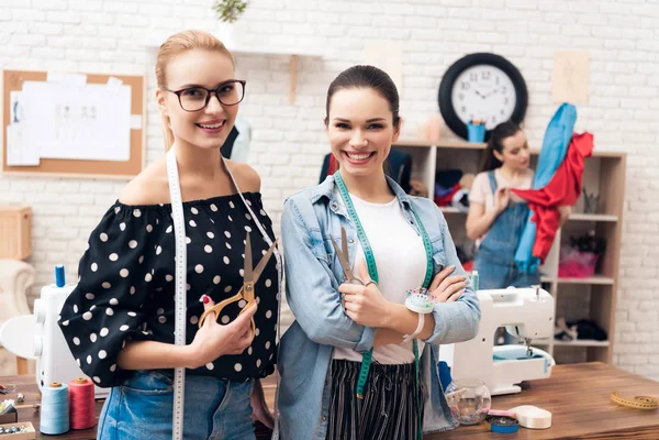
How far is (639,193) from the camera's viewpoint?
5.72 meters

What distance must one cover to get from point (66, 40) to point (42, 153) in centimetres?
79

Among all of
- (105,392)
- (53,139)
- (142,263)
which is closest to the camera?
(142,263)

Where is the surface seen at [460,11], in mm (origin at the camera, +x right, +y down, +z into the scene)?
(974, -1544, 5434)

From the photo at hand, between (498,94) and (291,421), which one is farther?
(498,94)

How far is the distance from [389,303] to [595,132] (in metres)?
4.47

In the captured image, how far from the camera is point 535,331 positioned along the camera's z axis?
244 centimetres

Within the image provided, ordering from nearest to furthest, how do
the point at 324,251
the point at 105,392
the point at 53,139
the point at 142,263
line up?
the point at 142,263, the point at 324,251, the point at 105,392, the point at 53,139

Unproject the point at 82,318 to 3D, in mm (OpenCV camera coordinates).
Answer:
(-488, 194, 1448)

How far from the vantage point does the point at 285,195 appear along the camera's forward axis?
17.4 ft

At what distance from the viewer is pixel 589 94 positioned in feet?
18.4

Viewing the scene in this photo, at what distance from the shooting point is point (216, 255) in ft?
4.99

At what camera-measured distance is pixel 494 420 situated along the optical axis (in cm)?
206

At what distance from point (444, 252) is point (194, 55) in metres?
0.82

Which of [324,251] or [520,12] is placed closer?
[324,251]

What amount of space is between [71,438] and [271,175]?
354 centimetres

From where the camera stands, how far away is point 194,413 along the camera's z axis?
1541 mm

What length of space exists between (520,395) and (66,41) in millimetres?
4013

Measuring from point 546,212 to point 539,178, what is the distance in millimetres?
209

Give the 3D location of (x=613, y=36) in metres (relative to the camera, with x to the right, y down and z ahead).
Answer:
(2.18, -1.40, 5.62)

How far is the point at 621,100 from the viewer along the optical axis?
18.6 feet

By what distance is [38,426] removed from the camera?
192 centimetres

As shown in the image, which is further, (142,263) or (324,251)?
(324,251)
